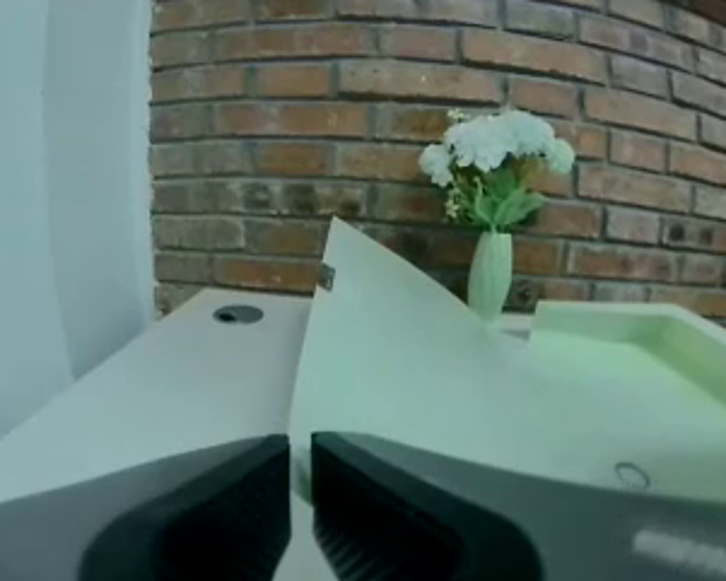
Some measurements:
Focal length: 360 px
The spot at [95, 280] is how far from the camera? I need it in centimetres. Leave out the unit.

42.3

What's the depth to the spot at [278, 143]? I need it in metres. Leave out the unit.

0.489

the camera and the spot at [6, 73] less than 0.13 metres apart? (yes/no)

No.

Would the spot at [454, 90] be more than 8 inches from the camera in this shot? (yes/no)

Yes.

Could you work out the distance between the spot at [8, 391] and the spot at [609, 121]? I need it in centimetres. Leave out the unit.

88.8

